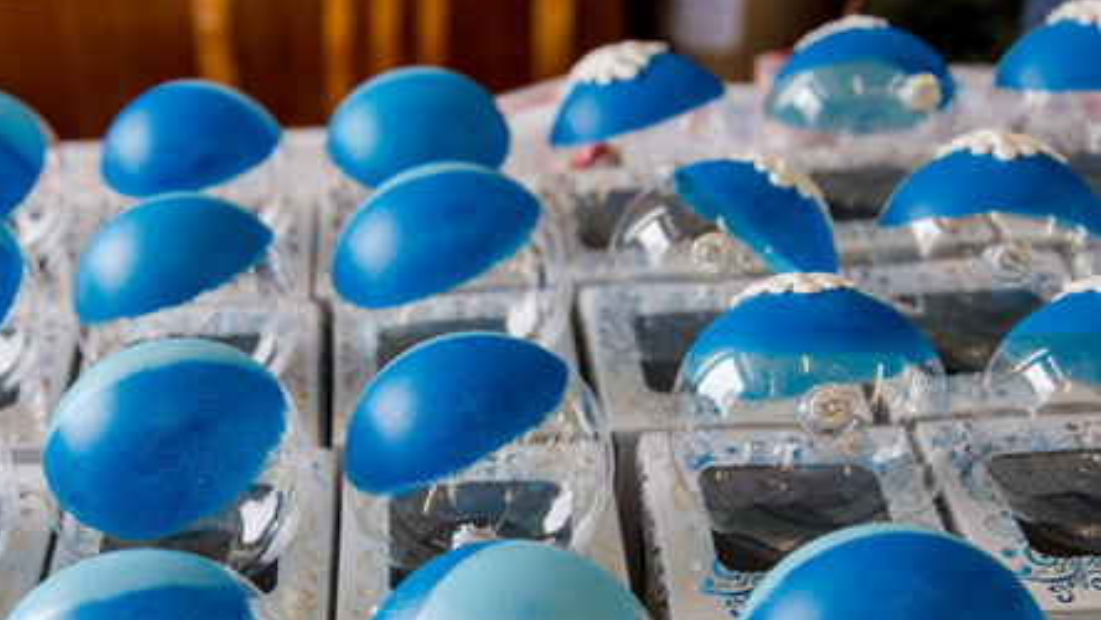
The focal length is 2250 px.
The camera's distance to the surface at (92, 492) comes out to 28.9 inches.
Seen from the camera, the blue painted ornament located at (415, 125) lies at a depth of 36.8 inches.
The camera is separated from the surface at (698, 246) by 35.1 inches.
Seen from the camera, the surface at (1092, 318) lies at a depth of 30.7 inches.
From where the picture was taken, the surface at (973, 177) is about 33.9 inches away.
